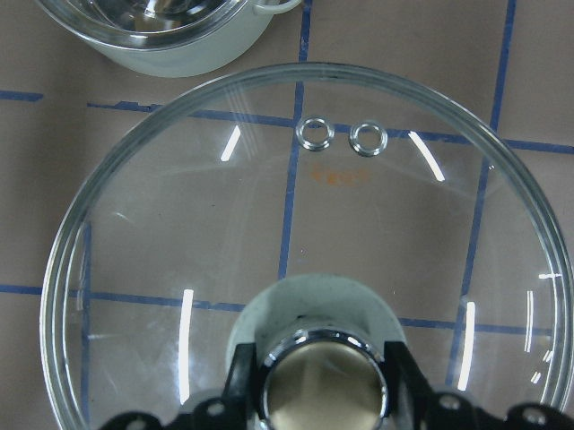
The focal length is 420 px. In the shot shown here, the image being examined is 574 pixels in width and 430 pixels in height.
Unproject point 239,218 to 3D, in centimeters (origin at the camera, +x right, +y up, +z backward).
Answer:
(-6.1, -0.4, -51.9)

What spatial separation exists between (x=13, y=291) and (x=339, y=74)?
0.520 metres

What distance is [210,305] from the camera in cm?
48.0

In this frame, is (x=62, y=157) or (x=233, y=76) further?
(x=62, y=157)

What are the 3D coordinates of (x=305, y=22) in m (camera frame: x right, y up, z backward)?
(0.019, 0.222, -0.482)

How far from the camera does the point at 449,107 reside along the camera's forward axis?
0.206 metres

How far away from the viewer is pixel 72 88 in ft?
1.603

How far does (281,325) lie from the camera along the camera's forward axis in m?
0.161

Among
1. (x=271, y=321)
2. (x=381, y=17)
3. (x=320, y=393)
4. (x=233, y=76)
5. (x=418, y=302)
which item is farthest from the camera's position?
(x=418, y=302)

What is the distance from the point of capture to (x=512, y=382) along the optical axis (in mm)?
548

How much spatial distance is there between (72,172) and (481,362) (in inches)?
23.24

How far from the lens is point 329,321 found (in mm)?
151

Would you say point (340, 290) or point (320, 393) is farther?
point (340, 290)

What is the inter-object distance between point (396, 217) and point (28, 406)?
0.541m

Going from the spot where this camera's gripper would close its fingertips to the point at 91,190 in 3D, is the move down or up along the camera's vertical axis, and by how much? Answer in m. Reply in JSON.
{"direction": "up", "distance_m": 0.069}

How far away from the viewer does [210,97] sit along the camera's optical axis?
20.4 cm

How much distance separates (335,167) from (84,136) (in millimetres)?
306

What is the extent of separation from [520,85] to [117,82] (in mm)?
478

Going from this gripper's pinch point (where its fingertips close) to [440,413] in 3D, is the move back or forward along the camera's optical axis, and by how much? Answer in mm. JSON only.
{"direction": "back", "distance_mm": 54}

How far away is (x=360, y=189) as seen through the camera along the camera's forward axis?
1.697ft

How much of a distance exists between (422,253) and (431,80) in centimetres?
21.1

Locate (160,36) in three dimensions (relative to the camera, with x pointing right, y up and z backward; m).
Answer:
(-0.110, 0.153, -0.357)

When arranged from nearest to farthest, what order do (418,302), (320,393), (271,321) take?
(320,393) < (271,321) < (418,302)

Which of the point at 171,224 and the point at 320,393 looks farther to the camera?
the point at 171,224

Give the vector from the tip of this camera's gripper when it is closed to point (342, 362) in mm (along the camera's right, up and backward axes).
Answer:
(6, 10, 25)

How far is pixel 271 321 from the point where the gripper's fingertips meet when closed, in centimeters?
2.5

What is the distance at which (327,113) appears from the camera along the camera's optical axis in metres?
0.495
